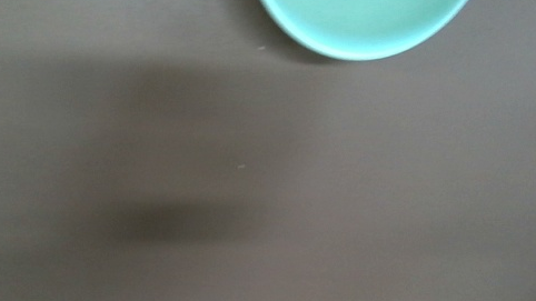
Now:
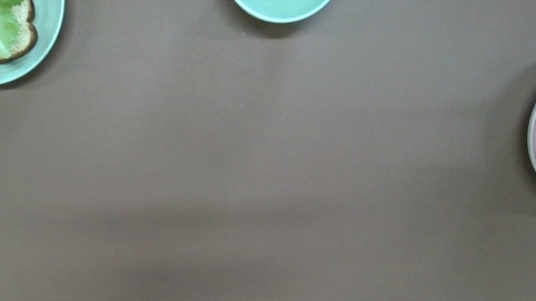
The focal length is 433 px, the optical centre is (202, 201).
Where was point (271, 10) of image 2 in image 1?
[322, 22]
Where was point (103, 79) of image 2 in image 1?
[0, 102]
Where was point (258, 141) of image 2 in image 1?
[260, 225]
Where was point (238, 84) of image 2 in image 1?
[241, 135]
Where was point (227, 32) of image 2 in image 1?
[233, 43]
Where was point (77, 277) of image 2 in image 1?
out of view
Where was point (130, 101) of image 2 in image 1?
[49, 146]
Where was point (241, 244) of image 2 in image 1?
out of view
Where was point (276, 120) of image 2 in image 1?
[293, 196]
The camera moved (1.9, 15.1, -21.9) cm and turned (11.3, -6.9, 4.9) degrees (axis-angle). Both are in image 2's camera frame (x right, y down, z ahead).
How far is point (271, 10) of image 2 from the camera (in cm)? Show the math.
Match in image 1: (322, 22)
Lens distortion: small
With the camera's turn undone = (322, 22) rotated by (-11.3, 6.9, -4.9) degrees = (359, 99)
Shift in y = 99 − 10 = 89 px
Pixels from centre = 99 − 201 = -102 px
Depth = (focal length × move down − pixels from centre × move ahead) / shift = (433 × 15.1 − (-102) × (-21.9)) / 89 = (6538.3 − 2233.8) / 89 = 4304.5 / 89 = 48.4 cm
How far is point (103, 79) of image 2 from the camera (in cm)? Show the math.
Match in image 1: (0, 102)
Lens distortion: small
With the camera's turn undone = (0, 102) rotated by (-11.3, 6.9, -4.9) degrees = (60, 206)
Shift in y = 206 − 79 = 127 px
Pixels from centre = 206 − 201 = 5 px
Depth = (focal length × move down − pixels from centre × move ahead) / shift = (433 × 15.1 − 5 × (-21.9)) / 127 = (6538.3 − (-109.5)) / 127 = 6647.8 / 127 = 52.3 cm
